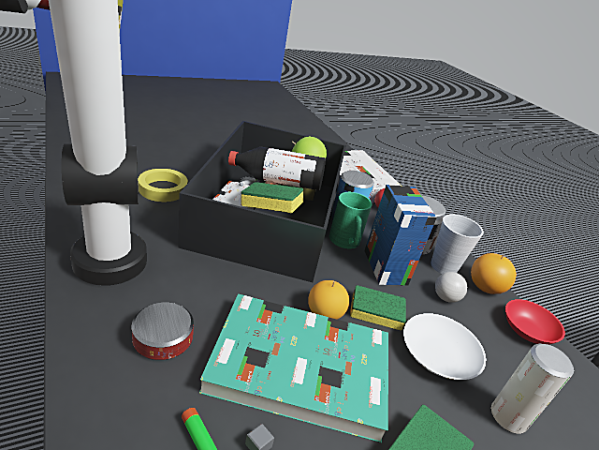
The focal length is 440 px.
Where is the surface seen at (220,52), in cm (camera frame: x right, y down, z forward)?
(-29.6, -64.2, 163.4)

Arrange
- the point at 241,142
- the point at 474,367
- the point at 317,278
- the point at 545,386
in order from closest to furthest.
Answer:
the point at 545,386, the point at 474,367, the point at 317,278, the point at 241,142

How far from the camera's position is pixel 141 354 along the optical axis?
608mm

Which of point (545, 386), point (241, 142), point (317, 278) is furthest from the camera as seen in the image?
point (241, 142)

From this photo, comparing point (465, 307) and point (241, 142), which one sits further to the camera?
point (241, 142)

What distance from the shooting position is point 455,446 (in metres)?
0.54

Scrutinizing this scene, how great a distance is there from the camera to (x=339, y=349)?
0.65 m

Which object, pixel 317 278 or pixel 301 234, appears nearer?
pixel 301 234

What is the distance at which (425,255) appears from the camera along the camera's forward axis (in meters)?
0.94

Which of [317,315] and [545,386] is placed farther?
[317,315]

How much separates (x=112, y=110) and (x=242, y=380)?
387mm

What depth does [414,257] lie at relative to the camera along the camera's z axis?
804 mm

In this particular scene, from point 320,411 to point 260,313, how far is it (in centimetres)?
17.9

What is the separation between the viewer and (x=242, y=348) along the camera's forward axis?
61.8 centimetres

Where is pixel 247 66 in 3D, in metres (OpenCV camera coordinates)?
(-0.203, -0.620, 1.706)

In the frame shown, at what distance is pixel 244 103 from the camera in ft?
4.96

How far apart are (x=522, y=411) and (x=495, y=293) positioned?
298 mm

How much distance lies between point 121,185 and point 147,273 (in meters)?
0.18

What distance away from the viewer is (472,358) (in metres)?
0.70

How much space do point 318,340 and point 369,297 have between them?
14.8 centimetres

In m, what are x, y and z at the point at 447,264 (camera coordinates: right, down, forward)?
(0.298, 0.080, 0.877)

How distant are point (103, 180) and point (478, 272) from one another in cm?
68.2

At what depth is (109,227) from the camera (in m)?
0.67
